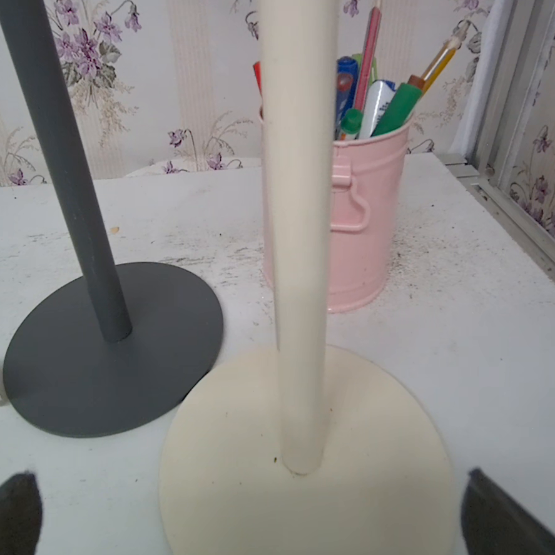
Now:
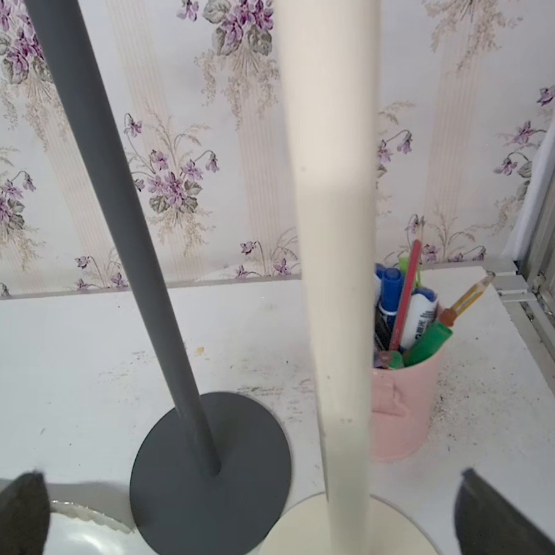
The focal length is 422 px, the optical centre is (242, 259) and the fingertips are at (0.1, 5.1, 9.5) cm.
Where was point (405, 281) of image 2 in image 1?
[360, 65]
